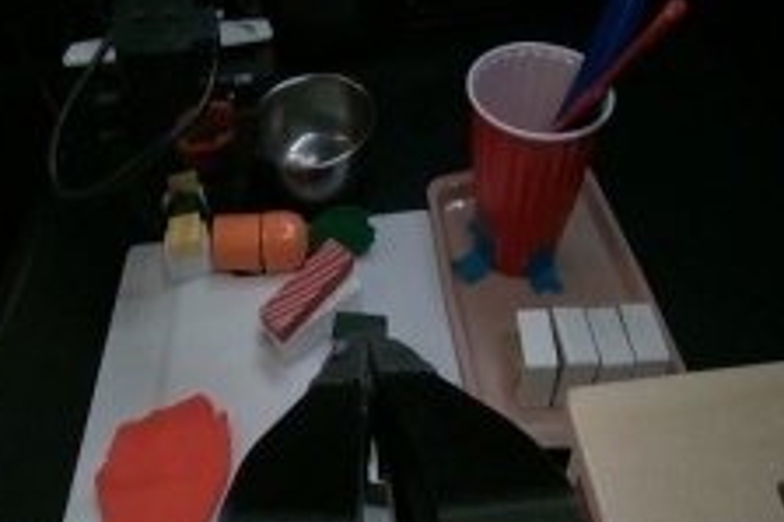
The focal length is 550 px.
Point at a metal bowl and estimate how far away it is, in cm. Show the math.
Position in the image: (320, 120)
Edges: (283, 184), (335, 73)
Size in the image = √((335 − 283)² + (184 − 73)²) = 123 px
True size ≈ 11.7 cm
Depth = focal length × true size ÷ size in the image = 550 × 11.7 ÷ 123 = 52.3 cm
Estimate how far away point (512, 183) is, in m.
0.369
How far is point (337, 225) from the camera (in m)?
0.465
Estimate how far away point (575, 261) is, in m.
0.432
